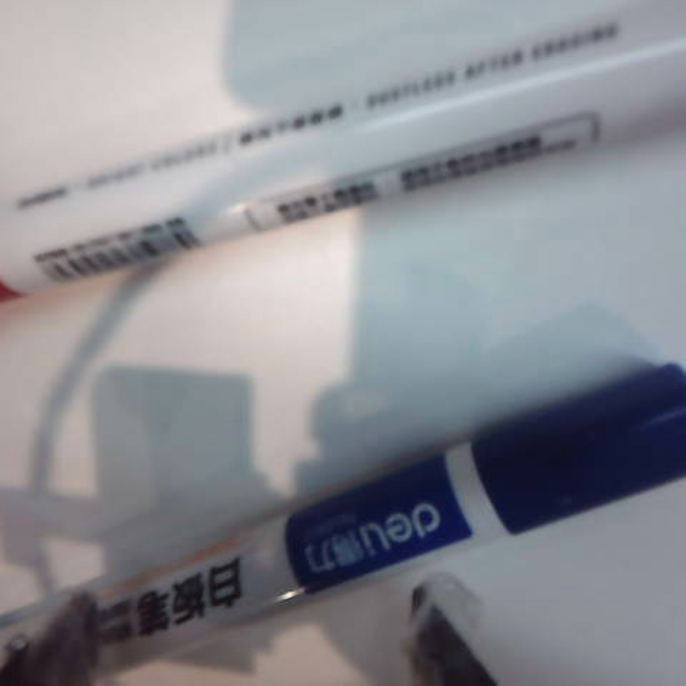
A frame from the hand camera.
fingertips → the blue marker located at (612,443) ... 55 millimeters.
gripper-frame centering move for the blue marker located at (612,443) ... Right by 49 millimeters and up by 23 millimeters.
